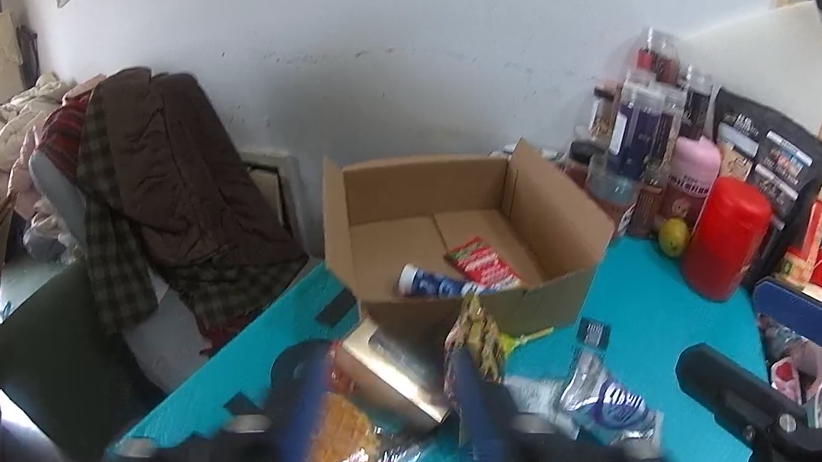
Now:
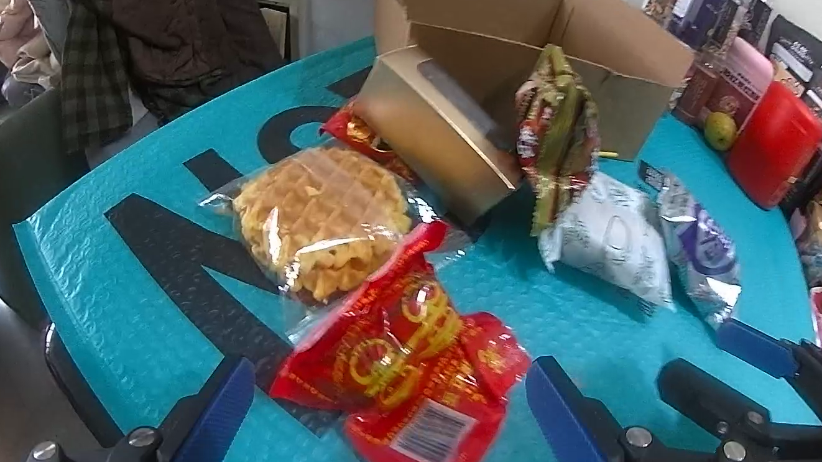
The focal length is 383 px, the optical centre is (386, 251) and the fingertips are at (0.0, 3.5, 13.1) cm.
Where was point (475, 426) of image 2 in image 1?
out of view
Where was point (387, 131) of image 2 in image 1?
[356, 381]
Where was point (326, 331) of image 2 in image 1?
out of view
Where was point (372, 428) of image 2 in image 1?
out of view
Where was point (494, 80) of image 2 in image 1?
[432, 319]
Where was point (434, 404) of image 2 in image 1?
out of view
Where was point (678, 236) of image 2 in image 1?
[585, 414]
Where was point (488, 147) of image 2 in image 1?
[422, 394]
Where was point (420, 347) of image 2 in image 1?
out of view
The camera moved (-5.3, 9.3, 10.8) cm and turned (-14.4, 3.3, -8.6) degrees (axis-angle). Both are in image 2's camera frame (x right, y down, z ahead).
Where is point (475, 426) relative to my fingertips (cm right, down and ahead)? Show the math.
In image 1: out of view, so can't triangulate
Depth ≈ 13.5 cm
Right of the camera ≈ 3.5 cm
Down from the camera ≈ 6.8 cm
From the fingertips = (right, down, depth) - fingertips = (3.5, 6.8, 13.5) - (0.0, 3.5, 13.1) = (3.5, 3.3, 0.4) cm
Between the fingers? no
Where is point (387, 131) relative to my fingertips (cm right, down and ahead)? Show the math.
In image 1: (356, 381)
Lens distortion: too large to triangulate
Depth ≈ 21.5 cm
Right of the camera ≈ 0.0 cm
Down from the camera ≈ -7.0 cm
From the fingertips = (right, down, depth) - fingertips = (0.0, -7.0, 21.5) - (0.0, 3.5, 13.1) = (0.0, -10.5, 8.4) cm
Between the fingers? no
